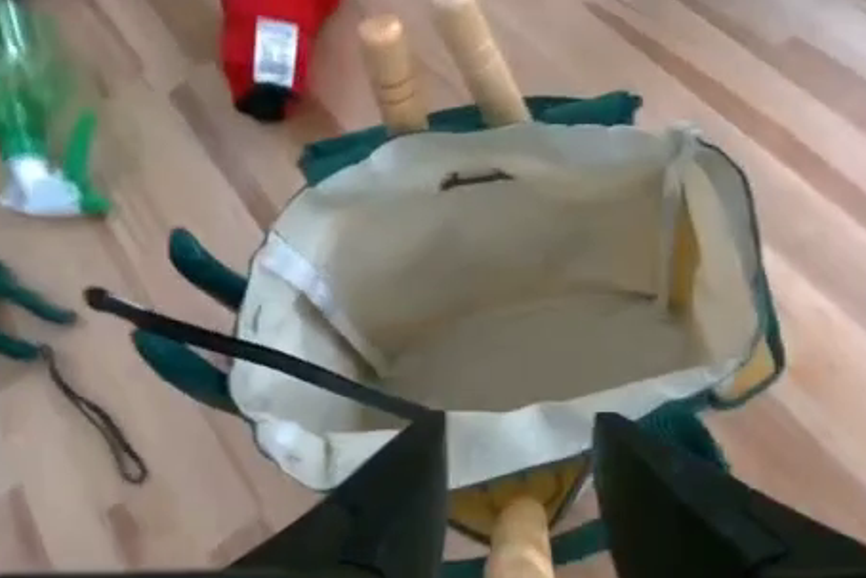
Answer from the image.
The red glove at (275, 14): lateral and vertical shift needed to align the TCP?
[A] right 141 mm, then down 108 mm
[B] left 141 mm, then up 108 mm
[C] left 141 mm, then down 108 mm
[D] right 141 mm, then up 108 mm
B

Forward gap along the gripper's axis between gripper tips and the white label at (275, 52)?
[A] 214 mm
[B] 341 mm
B

How much further along its pointing direction must the tool tip go to reach the level of the red glove at (275, 14)?
[A] 592 mm
[B] 217 mm
[C] 358 mm
C

Which way should I jog the tool to line it up with the white label at (275, 52), left or right?
[A] right
[B] left
B

on the wrist cam picture how far up or down is the white label at (275, 52) from where the fingers aim
[A] up 83 mm
[B] down 83 mm
A

